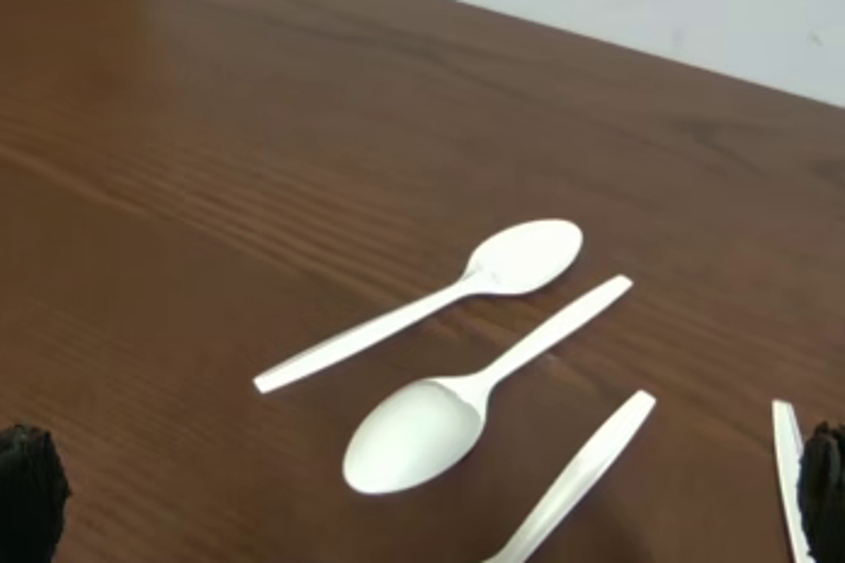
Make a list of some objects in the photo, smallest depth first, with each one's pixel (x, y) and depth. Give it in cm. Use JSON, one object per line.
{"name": "white plastic utensil", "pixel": [423, 428], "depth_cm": 29.2}
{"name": "white plastic utensil", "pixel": [523, 258], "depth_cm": 36.8}

